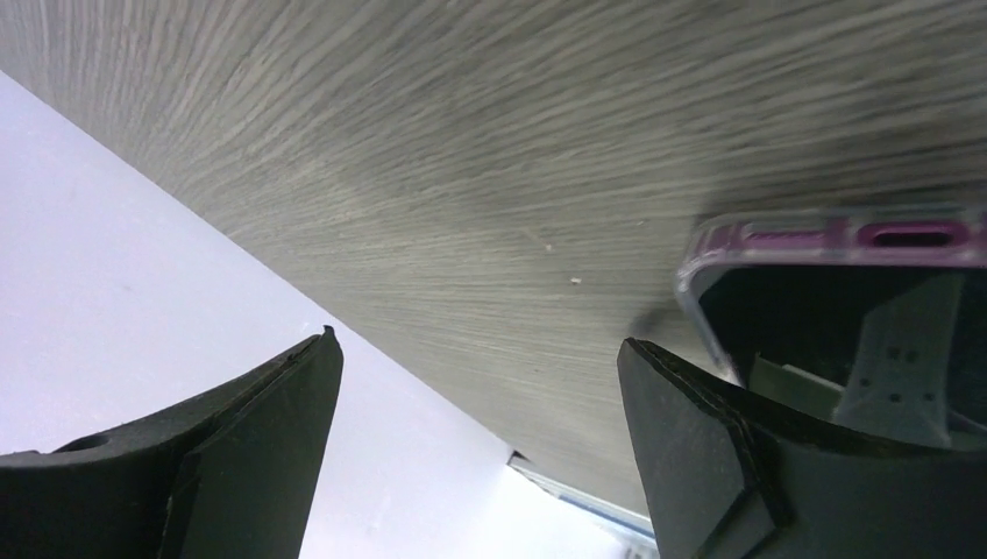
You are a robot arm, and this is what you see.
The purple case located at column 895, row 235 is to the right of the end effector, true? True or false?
True.

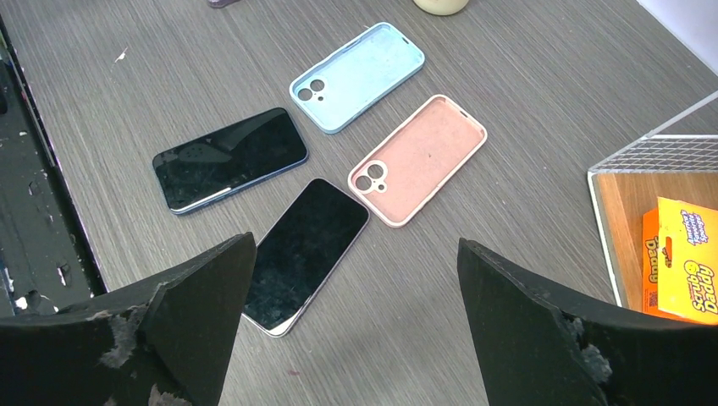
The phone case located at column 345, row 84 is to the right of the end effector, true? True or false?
False.

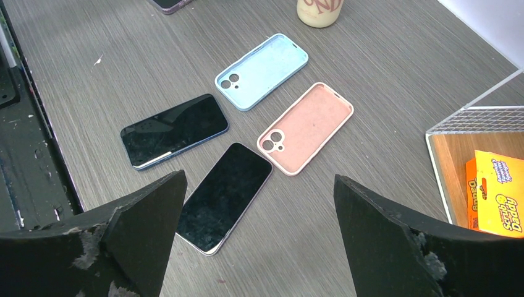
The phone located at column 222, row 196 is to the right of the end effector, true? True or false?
False.

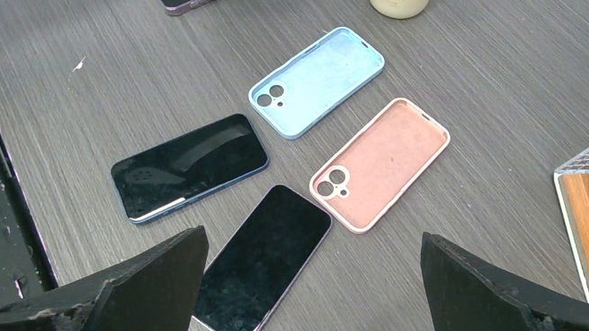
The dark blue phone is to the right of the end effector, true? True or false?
False.

